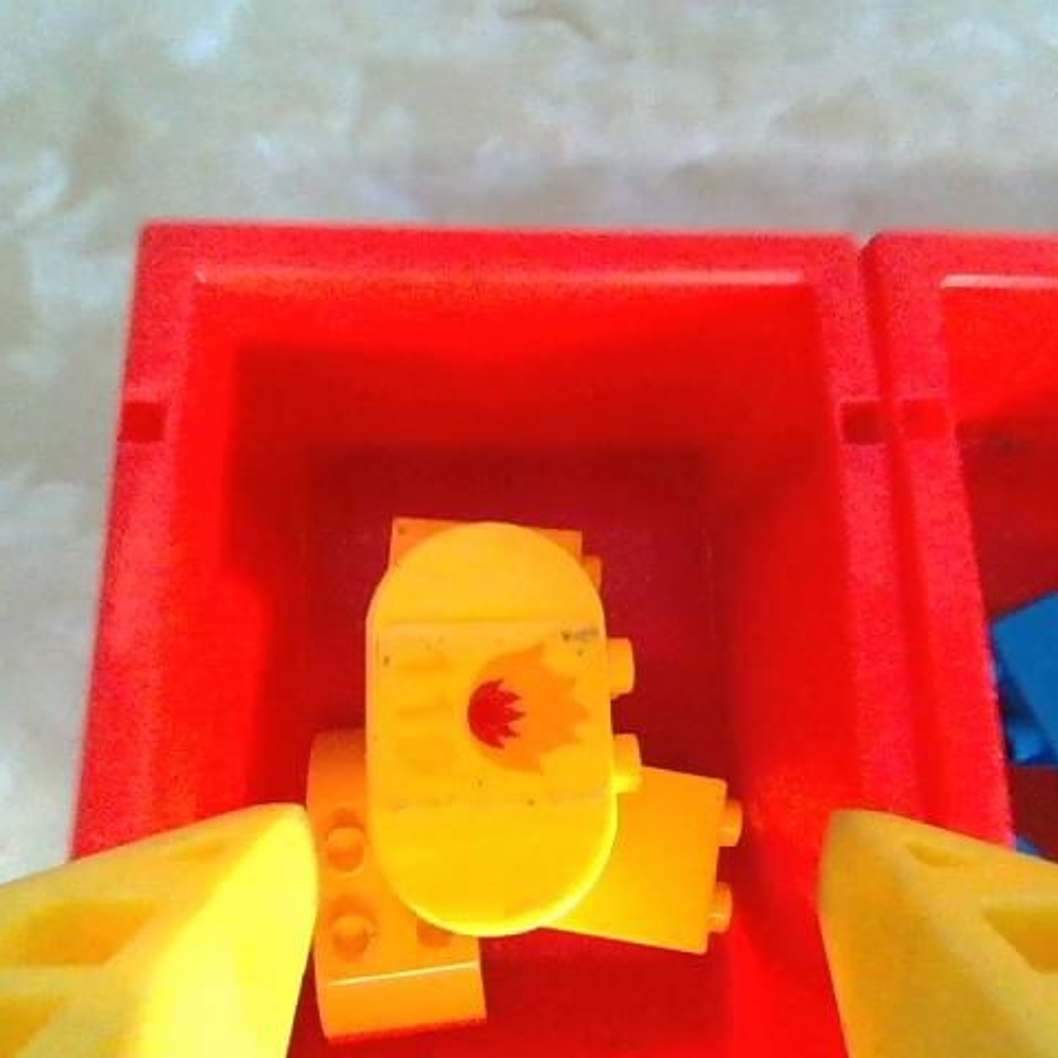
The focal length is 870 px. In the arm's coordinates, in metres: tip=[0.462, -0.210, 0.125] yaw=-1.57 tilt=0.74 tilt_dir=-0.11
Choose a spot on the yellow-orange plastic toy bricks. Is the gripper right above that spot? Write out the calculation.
Yellow-orange plastic toy bricks: at (644, 858)
Where the gripper would land: (539, 834)
Gap right in the image ≈ 0.022 m
Gap up in the image ≈ -0.006 m
Image right, in the arm's axes = (cos(yaw), sin(yaw)) = (cos(-1.57), sin(-1.57)) = (0.001, -1.000)
Image up, in the arm's axes = (-sin(yaw), cos(yaw)) = (1.000, 0.001)
Move = gap right × image right + gap up × image up = 0.022 × (0.001, -1.000) + (-0.006) × (1.000, 0.001) = (-0.006, -0.022) m
New position = tip + move = (0.462, -0.210) + (-0.006, -0.022) = (0.456, -0.232) m
Distance to move = √((-0.006)² + (-0.022)²) = 0.023 m
Lined up (within 0.02 m)? 0.023 ≥ 0.02, so no
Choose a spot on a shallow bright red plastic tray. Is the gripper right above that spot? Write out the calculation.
Shallow bright red plastic tray: at (494, 247)
Where the gripper would land: (539, 834)
Gap right in the image ≈ -0.011 m
Gap up in the image ≈ 0.091 m
Image right, in the arm's axes = (cos(yaw), sin(yaw)) = (cos(-1.57), sin(-1.57)) = (0.001, -1.000)
Image up, in the arm's axes = (-sin(yaw), cos(yaw)) = (1.000, 0.001)
Move = gap right × image right + gap up × image up = -0.011 × (0.001, -1.000) + 0.091 × (1.000, 0.001) = (0.091, 0.011) m
New position = tip + move = (0.462, -0.210) + (0.091, 0.011) = (0.553, -0.199) m
Distance to move = √(0.091² + 0.011²) = 0.092 m
Lined up (within 0.02 m)? 0.092 ≥ 0.02, so no
